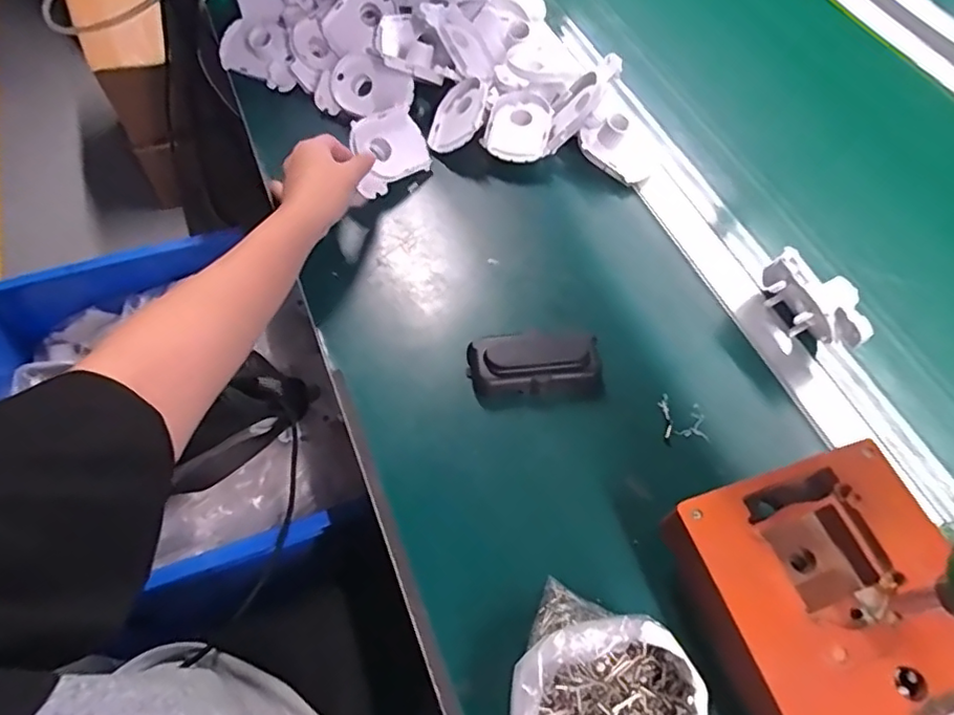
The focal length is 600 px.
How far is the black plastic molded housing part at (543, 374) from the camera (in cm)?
49.4
